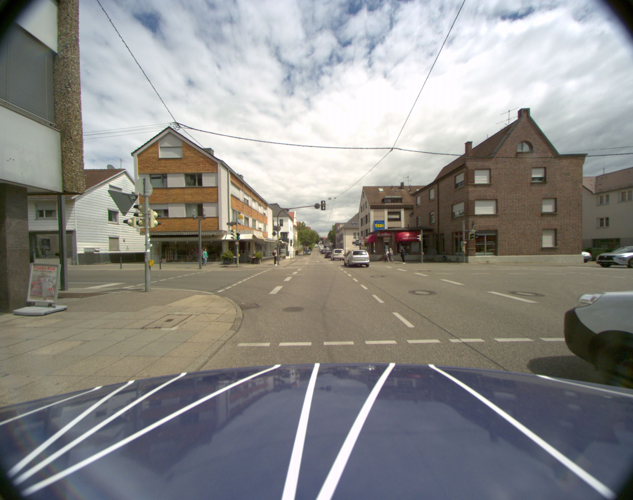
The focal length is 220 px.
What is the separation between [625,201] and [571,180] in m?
10.2

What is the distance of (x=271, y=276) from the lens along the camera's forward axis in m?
13.5

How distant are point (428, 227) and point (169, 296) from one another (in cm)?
2959

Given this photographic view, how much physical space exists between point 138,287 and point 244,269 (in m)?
8.06

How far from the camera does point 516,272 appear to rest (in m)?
14.5

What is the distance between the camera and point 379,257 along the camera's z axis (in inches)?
1174

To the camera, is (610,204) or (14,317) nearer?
(14,317)

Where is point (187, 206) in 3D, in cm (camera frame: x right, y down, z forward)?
(-1226, -430, 2092)

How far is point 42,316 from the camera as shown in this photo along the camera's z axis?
494 centimetres

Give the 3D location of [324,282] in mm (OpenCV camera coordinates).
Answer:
(328, 1467, 10973)

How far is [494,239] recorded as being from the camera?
24.5m

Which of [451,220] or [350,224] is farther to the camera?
[350,224]

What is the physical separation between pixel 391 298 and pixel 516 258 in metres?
21.6

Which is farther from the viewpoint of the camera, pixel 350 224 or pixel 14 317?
pixel 350 224

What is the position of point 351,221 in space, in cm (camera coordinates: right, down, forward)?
(1021, -926, 6688)

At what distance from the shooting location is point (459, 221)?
22.7 m

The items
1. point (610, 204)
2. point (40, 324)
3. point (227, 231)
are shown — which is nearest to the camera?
point (40, 324)

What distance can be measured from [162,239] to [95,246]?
6090 millimetres

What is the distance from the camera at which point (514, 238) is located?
833 inches

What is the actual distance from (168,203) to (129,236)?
29.6 ft

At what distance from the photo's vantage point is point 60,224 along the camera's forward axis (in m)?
7.88

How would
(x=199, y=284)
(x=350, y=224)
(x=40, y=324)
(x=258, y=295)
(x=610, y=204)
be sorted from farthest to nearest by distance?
(x=350, y=224) → (x=610, y=204) → (x=199, y=284) → (x=258, y=295) → (x=40, y=324)

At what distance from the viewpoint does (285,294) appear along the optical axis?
8361 mm
